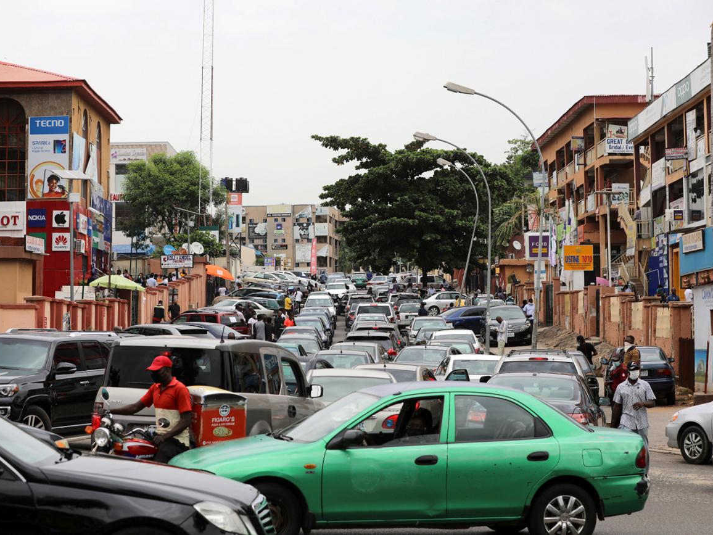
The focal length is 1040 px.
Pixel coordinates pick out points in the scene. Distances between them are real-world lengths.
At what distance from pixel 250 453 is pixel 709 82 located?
122 ft

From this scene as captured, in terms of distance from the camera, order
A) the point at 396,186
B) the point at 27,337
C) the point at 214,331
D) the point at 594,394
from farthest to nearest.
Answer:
the point at 396,186 → the point at 214,331 → the point at 594,394 → the point at 27,337

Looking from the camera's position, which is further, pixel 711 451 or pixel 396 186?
pixel 396 186

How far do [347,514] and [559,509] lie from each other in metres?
1.90

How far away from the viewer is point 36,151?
51.0 metres

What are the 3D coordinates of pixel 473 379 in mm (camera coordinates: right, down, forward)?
(2202, 2104, 19455)

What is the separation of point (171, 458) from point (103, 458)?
3.18 metres

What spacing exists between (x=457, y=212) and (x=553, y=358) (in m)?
43.4

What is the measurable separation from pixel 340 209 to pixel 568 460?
55674 millimetres

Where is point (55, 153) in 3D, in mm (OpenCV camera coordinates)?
(-14763, -5562, 51004)

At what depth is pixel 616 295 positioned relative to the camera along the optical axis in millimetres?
40341

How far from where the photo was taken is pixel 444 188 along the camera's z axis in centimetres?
6319

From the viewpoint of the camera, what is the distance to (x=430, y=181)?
63659mm

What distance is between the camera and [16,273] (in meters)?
35.3

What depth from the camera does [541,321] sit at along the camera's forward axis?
5506cm

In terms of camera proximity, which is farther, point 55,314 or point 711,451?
point 55,314

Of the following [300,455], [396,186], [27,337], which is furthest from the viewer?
[396,186]

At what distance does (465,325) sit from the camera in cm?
4613

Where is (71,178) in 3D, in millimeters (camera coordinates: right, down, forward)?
(-9353, -2933, 34125)

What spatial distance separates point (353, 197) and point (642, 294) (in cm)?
2003

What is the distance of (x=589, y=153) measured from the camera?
63564 millimetres

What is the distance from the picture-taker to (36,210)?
5076 cm

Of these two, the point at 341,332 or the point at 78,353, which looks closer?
the point at 78,353
